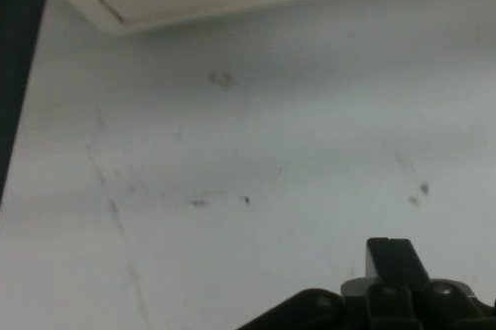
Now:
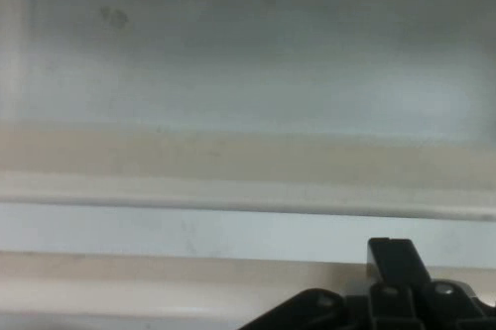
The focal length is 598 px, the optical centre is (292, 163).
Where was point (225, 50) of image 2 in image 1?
[322, 86]
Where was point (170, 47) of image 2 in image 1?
[274, 94]
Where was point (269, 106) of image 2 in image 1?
[371, 127]
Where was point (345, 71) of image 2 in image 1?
[433, 81]
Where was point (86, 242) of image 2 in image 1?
[245, 276]
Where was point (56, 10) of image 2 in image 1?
[172, 85]
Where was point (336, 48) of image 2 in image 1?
[420, 61]
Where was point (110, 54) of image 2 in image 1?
[226, 112]
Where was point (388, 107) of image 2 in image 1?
[479, 104]
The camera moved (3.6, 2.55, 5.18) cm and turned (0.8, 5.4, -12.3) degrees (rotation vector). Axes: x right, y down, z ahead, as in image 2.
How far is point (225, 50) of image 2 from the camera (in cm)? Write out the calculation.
Match in image 1: (322, 86)
Lens distortion: small
Without the rotation = (322, 86) rotated by (-0.8, -5.4, 12.3) degrees = (281, 97)
Shift in x = 281 - 225 = 56 px
Pixels from centre = 281 - 292 = -11 px
Depth = (focal length × move right - pixels from centre × move ahead) / shift = (598 × 3.6 - (-11) × 5.18) / 56 = (2152.8 - (-56.98)) / 56 = 2209.78 / 56 = 39.5 cm
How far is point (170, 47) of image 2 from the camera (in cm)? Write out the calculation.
Match in image 1: (274, 94)
Lens distortion: small
Without the rotation = (274, 94) rotated by (-0.8, -5.4, 12.3) degrees = (232, 94)
Shift in x = 232 - 170 = 62 px
Pixels from centre = 232 - 292 = -60 px
Depth = (focal length × move right - pixels from centre × move ahead) / shift = (598 × 3.6 - (-60) × 5.18) / 62 = (2152.8 - (-310.8)) / 62 = 2463.6 / 62 = 39.7 cm
